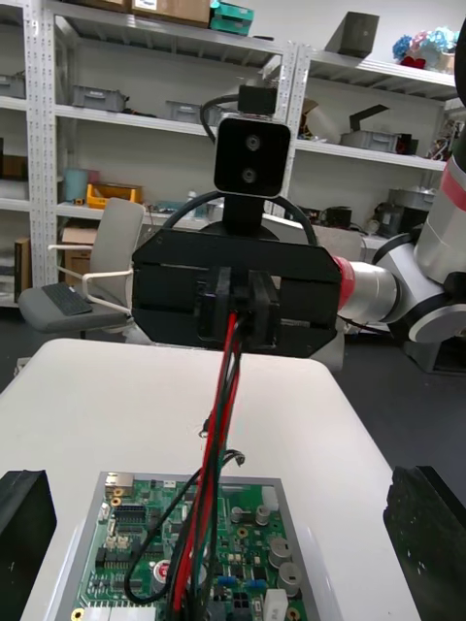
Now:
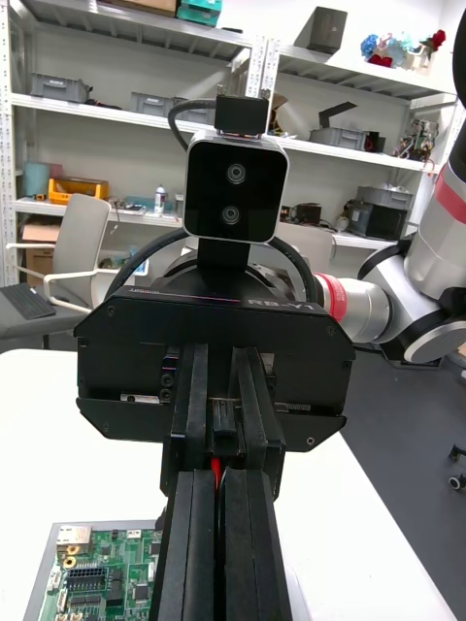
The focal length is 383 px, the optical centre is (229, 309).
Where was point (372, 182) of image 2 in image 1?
[403, 185]
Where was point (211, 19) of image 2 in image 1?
[243, 29]
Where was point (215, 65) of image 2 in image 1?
[246, 72]
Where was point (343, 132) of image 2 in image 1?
[374, 135]
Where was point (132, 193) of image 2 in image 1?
[165, 198]
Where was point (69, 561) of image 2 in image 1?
[115, 500]
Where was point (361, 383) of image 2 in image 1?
[390, 387]
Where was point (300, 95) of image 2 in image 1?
[331, 99]
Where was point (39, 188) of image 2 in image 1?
[78, 193]
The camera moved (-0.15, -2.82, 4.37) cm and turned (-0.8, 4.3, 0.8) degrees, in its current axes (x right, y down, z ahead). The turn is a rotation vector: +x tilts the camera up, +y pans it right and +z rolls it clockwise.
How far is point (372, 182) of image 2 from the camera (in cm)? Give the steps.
Same point in image 1: (403, 185)
Lens distortion: small
Corrected for the turn = (403, 185) rotated by (0.8, -4.3, -0.8) degrees = (368, 181)
Parallax in x = 368 - 372 = -4 px, too small to triangulate
Depth by eye: about 302.2 cm
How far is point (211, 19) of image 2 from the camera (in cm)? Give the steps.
Same point in image 1: (243, 29)
Lens distortion: too large to triangulate
Depth by eye: about 206.3 cm
